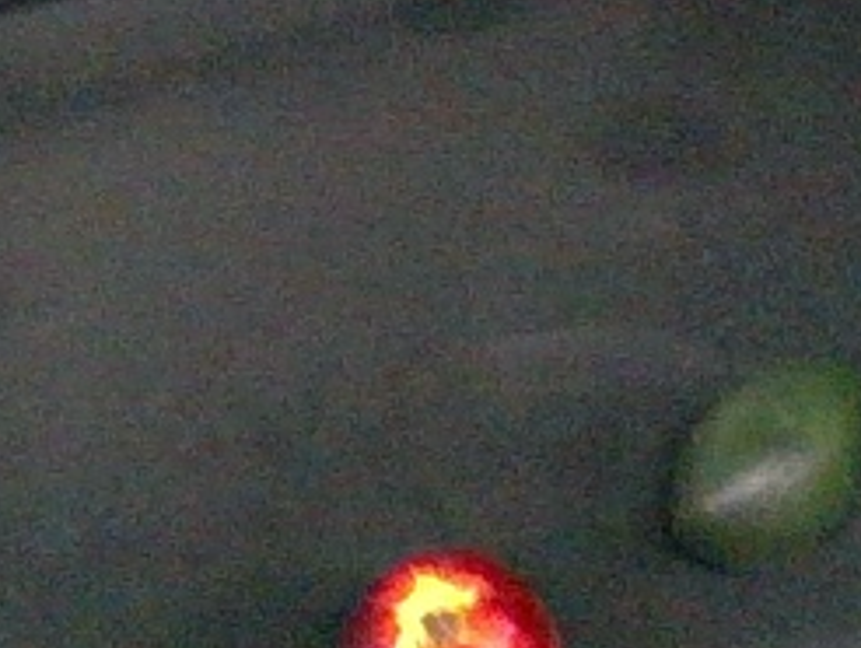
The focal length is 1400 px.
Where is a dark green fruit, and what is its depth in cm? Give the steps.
Pixel: (768, 481)
Opposite edges: (768, 373), (768, 555)
Size in the image = 555 - 373 = 182 px
Actual size: about 6.3 cm
Depth = focal length * actual size / size in the image = 1400 * 6.3 / 182 = 48.5 cm
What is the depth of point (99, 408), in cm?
59.0
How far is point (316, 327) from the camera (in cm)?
59.8
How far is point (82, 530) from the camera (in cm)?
55.3
